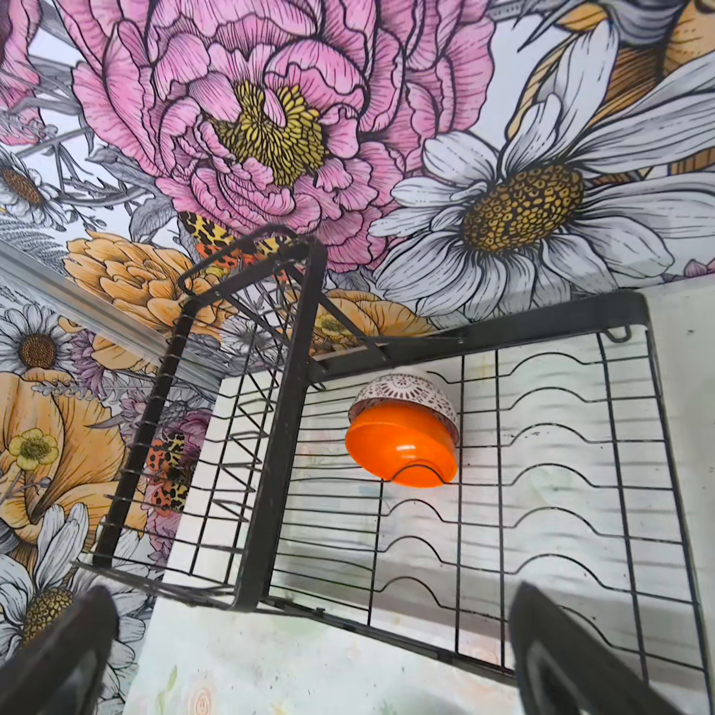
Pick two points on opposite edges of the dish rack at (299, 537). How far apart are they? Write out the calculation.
Physical size: about 45.7 cm
Opposite edges: (146, 407), (682, 508)
Size in the image = sqrt((682 - 146)^2 + (508 - 407)^2) = 545 px
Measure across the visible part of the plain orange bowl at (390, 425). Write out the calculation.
Physical size: about 10.3 cm
Opposite edges: (349, 429), (455, 456)
Size in the image = sqrt((455 - 349)^2 + (456 - 429)^2) = 109 px
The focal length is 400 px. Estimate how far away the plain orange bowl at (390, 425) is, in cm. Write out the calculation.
Distance = focal length * physical size / size in the image = 400 * 10.3 / 109 = 37.8 cm
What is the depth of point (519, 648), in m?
0.090
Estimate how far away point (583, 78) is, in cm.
26.2
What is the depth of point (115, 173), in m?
0.431
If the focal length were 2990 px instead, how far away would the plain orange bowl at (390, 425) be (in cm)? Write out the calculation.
Distance = focal length * physical size / size in the image = 2990 * 10.3 / 109 = 282.5 cm
